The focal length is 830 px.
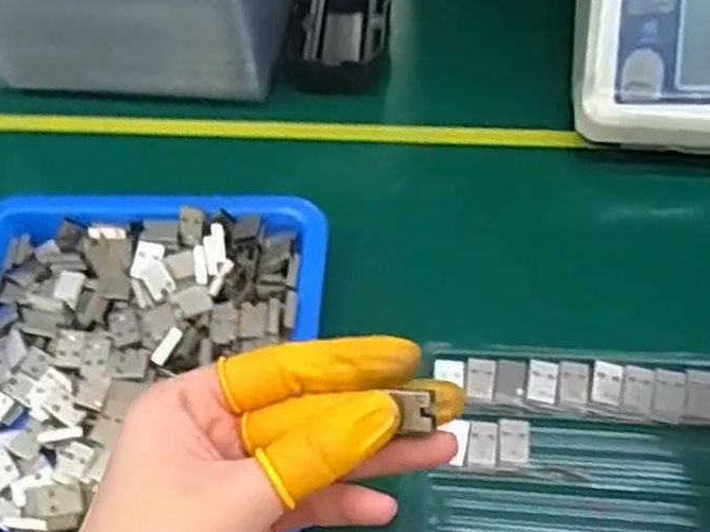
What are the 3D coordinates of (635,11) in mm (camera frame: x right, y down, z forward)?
(128, -117, 400)

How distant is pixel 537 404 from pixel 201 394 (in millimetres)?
153

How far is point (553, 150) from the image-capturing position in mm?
425

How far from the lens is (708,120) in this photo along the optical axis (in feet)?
1.302

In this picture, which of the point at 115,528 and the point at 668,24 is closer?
the point at 115,528

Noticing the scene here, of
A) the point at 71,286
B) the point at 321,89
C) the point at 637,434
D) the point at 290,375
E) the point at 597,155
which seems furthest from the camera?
the point at 321,89

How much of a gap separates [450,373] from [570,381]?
4.9 cm

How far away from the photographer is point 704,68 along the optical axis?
0.398m

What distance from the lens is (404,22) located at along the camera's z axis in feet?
1.621

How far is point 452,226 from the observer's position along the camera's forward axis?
1.393 ft

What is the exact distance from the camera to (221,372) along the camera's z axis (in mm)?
254

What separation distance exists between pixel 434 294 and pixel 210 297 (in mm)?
116

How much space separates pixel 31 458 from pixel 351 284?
0.592ft

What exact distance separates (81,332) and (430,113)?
22.2 centimetres

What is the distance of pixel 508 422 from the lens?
336 millimetres

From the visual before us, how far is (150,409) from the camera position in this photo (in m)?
0.245

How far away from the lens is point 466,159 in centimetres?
43.0

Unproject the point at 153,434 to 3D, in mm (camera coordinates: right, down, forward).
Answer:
(-60, 50, 238)

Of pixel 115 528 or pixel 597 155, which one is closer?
pixel 115 528

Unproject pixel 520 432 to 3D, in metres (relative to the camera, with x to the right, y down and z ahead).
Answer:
(0.066, 0.067, 0.333)

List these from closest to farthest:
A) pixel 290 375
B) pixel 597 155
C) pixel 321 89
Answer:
pixel 290 375 < pixel 597 155 < pixel 321 89

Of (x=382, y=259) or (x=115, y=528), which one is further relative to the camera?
(x=382, y=259)

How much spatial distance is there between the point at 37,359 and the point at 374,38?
26.5 centimetres
